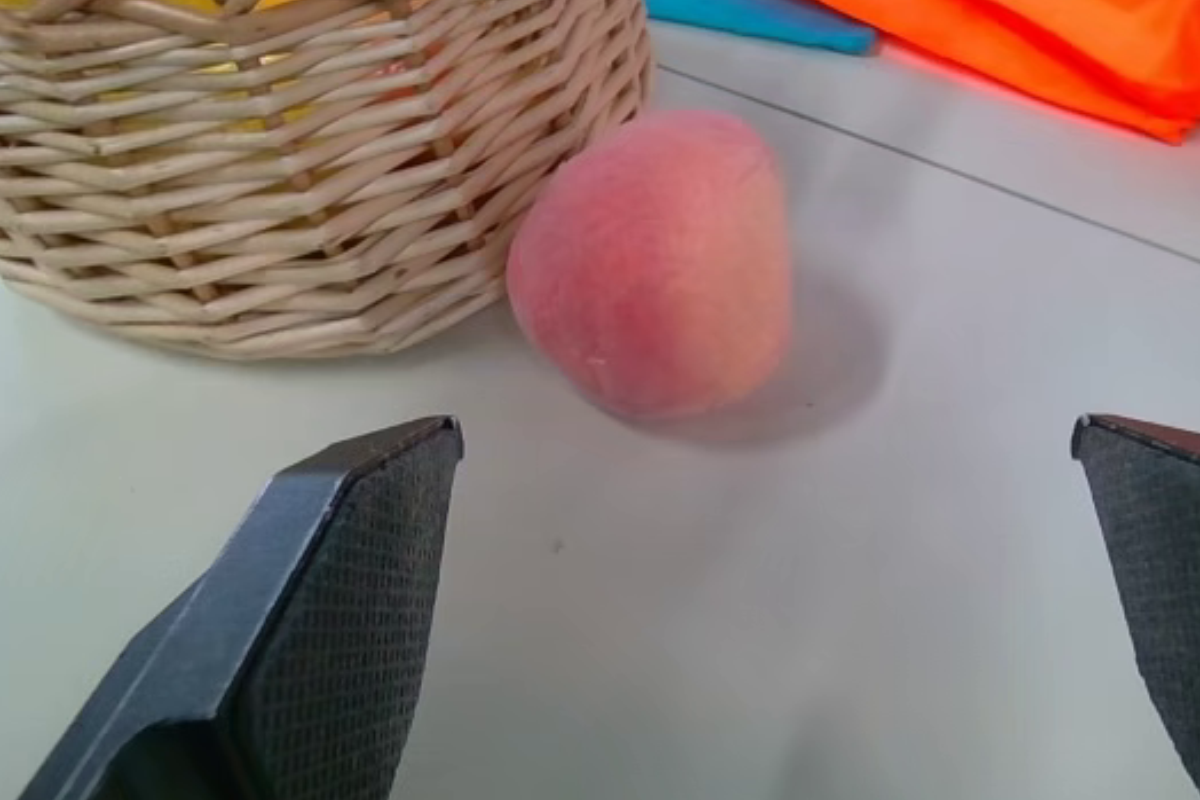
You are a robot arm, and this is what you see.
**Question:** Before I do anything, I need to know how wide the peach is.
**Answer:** About 6.4 cm.

